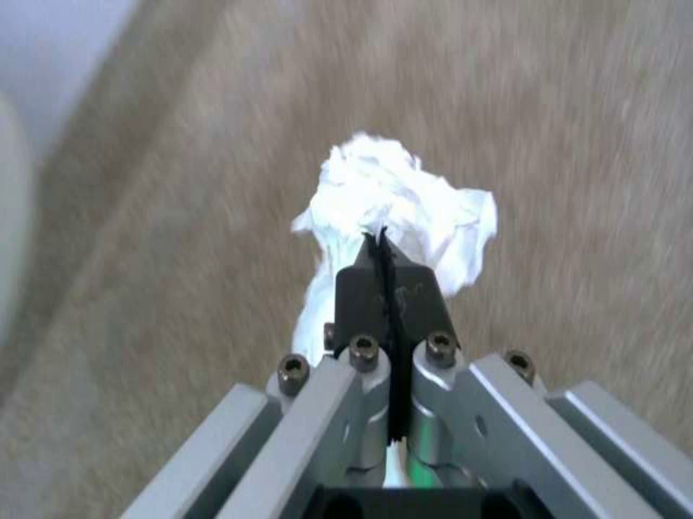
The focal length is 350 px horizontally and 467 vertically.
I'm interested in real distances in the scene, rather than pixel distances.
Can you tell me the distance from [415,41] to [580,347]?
24.7 cm

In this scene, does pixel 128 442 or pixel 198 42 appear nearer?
pixel 128 442

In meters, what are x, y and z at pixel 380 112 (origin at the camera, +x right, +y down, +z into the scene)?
(0.031, -0.103, 0.331)

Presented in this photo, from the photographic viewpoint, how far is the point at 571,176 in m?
0.27

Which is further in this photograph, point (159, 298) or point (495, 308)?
point (159, 298)

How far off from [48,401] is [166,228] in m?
0.17

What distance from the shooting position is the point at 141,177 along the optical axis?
0.40 metres

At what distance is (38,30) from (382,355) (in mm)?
545

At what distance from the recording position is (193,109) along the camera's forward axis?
0.41 metres

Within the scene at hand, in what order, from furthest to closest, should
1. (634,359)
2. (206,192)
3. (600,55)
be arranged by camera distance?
(206,192) > (600,55) > (634,359)

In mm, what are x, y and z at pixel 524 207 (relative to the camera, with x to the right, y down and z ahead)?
(138, -30, 275)

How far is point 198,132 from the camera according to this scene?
15.35 inches

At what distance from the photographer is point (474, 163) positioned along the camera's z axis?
29.4cm

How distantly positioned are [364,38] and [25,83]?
1.347ft

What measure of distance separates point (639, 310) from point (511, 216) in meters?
0.09

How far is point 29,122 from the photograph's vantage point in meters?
0.44

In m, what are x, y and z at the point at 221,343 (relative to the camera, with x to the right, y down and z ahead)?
(-0.112, 0.056, 0.312)

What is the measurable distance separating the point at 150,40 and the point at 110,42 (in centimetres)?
6.4

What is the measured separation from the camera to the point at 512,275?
0.866ft

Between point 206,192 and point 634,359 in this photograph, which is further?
point 206,192

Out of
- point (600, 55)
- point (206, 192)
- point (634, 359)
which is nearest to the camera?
point (634, 359)

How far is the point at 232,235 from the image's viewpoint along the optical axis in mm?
339

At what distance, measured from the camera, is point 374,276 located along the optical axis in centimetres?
12.8
